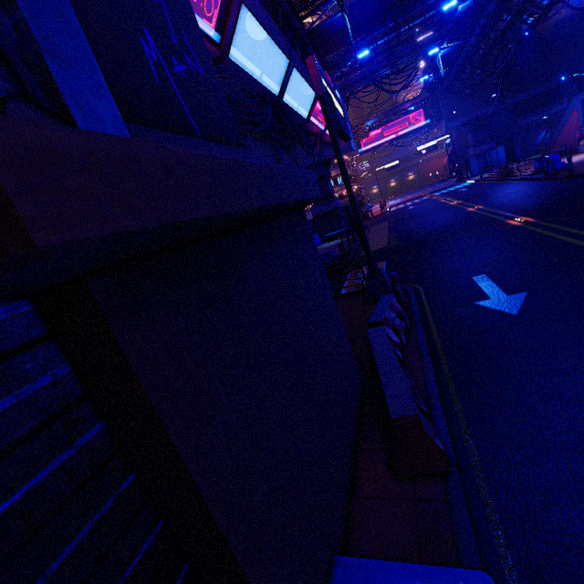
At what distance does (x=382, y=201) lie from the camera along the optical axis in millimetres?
50594

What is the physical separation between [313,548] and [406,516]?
1.23 meters

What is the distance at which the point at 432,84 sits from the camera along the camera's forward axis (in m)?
35.5

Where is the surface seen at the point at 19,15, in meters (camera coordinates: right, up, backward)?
(-1.39, 1.41, -1.49)

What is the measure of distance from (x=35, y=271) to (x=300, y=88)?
1691 centimetres

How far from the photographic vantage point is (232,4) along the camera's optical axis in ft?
25.7

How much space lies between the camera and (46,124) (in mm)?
1058

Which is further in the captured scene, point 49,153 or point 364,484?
point 364,484

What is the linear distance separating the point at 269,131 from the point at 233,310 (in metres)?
22.1

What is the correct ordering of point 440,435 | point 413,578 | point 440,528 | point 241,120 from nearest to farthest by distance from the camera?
1. point 413,578
2. point 440,528
3. point 440,435
4. point 241,120

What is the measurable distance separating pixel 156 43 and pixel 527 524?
19.8ft

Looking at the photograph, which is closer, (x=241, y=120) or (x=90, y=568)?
(x=90, y=568)

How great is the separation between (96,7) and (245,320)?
278cm

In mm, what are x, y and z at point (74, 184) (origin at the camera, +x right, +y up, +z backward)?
(-804, 396, -1078)

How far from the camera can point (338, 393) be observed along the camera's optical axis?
408 cm

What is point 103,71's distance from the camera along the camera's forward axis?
225 centimetres

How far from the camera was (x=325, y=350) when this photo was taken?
400 centimetres

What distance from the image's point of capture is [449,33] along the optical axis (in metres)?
22.9

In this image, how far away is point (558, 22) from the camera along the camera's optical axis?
35125 millimetres

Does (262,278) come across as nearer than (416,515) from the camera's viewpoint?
Yes

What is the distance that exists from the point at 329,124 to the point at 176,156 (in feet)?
26.6

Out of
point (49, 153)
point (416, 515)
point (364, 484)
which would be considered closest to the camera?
point (49, 153)

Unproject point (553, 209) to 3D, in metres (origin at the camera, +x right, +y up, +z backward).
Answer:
(11.42, 3.61, -12.75)
